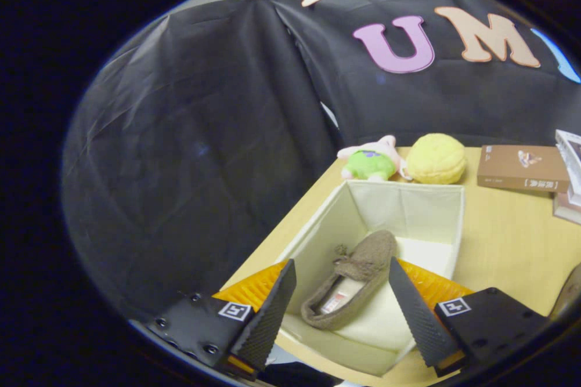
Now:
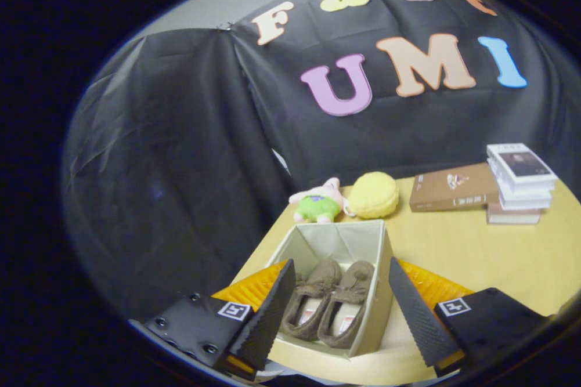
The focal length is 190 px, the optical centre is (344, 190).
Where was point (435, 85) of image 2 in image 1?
[502, 56]
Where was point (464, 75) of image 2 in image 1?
[528, 55]
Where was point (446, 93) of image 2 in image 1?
[512, 67]
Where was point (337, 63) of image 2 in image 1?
[393, 22]
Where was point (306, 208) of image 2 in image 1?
[357, 164]
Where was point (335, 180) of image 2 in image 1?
[391, 138]
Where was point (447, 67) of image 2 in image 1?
[511, 43]
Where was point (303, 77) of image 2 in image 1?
[356, 33]
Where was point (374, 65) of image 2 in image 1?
[435, 27]
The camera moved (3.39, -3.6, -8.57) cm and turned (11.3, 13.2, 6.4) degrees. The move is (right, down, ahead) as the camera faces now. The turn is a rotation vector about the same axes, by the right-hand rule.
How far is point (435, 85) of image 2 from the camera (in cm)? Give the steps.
In image 1: (502, 56)
Lens distortion: too large to triangulate
Depth ~ 61.2 cm
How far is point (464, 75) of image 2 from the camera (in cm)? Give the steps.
In image 1: (528, 55)
Lens distortion: too large to triangulate
Depth ~ 52.4 cm
